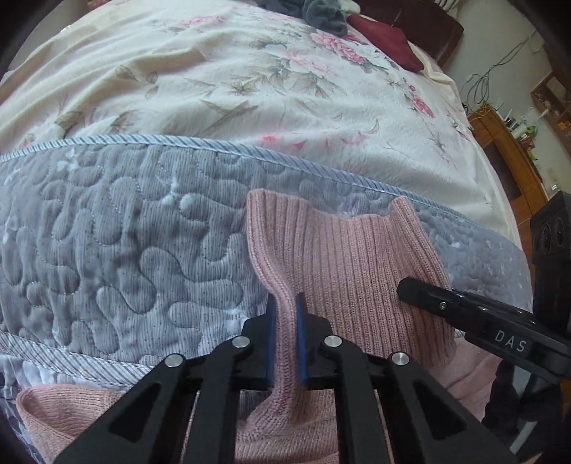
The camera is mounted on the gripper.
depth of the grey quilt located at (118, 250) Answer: approx. 0.096m
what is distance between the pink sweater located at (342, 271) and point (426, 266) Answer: approx. 0.067m
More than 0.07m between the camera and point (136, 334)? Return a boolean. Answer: true
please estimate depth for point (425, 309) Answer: approx. 0.126m
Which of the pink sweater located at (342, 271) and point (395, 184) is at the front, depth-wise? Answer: the pink sweater located at (342, 271)
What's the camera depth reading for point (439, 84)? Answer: approx. 0.646m
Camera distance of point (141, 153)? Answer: approx. 0.110m
